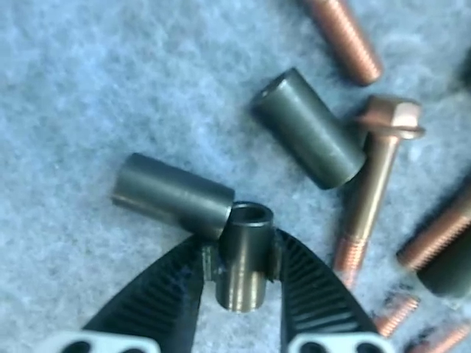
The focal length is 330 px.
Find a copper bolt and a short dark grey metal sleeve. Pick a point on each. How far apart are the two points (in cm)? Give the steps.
Copper bolt: at (333, 15), depth ≈ 8.1 cm
Short dark grey metal sleeve: at (288, 106), depth ≈ 8.7 cm
Offset across the image ≈ 2.3 cm
Depth offset = 8.7 - 8.1 = 0.6 cm
Distance = √(offset across the image² + depth offset²) = √(2.3² + 0.6²) = 2.4 cm
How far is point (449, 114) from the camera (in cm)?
9.6
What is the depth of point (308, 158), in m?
0.094
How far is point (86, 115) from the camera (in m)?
0.091
